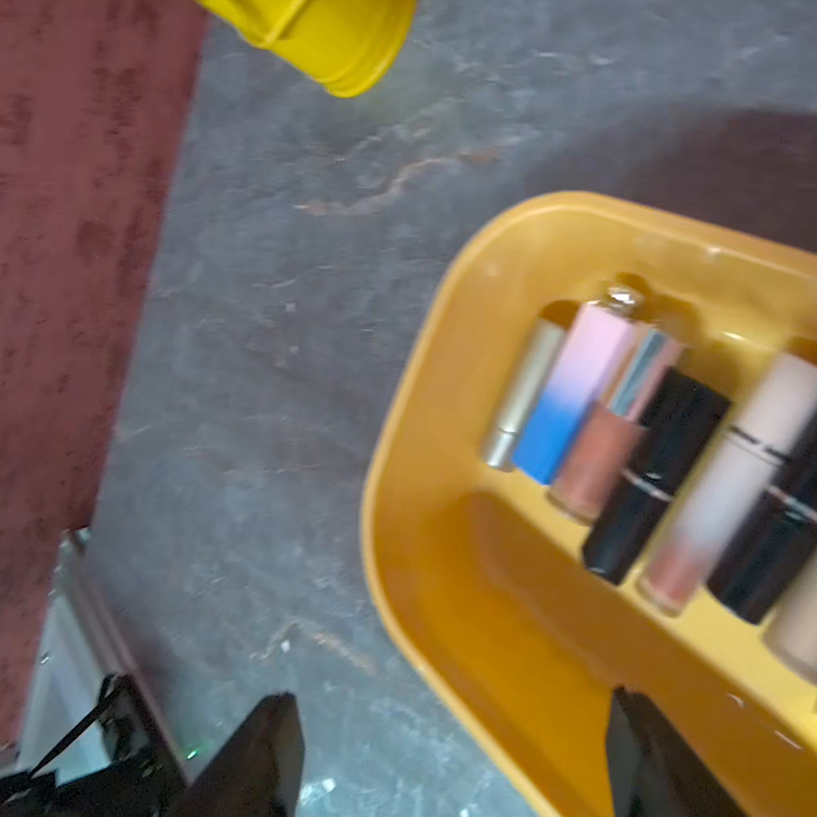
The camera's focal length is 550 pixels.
Would a 0.086 m advance of the TCP along its approach vector fall short of the glossy orange storage box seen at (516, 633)?
=> Yes
Would a 0.07 m advance of the TCP along its approach vector fall short of the lipstick seen at (684, 414)?
=> Yes
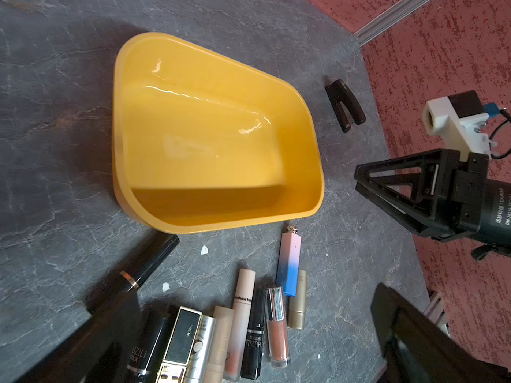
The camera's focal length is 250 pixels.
Would a 0.4 m advance of the TCP along its approach vector fall short of the glossy yellow plastic box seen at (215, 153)?
=> No
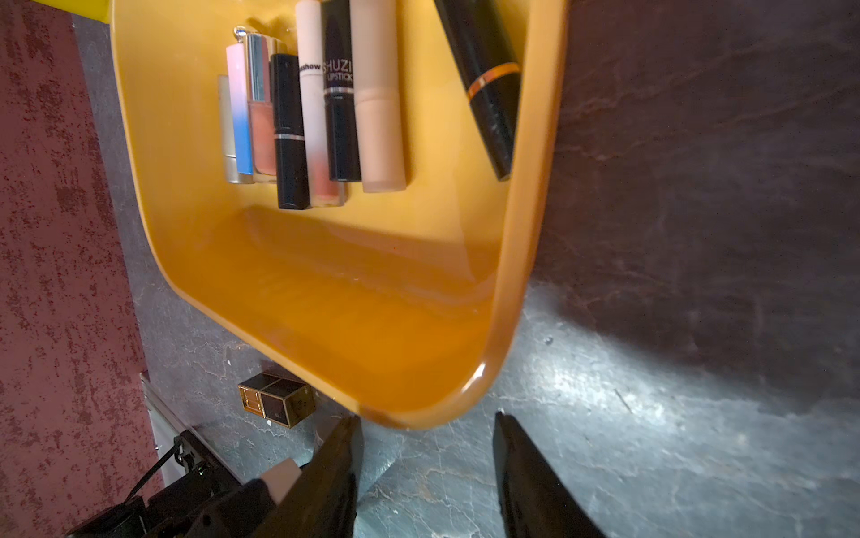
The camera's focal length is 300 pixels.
Would a 0.04 m advance of the TCP along its approach vector fall short of the glossy orange storage box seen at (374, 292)?
=> Yes
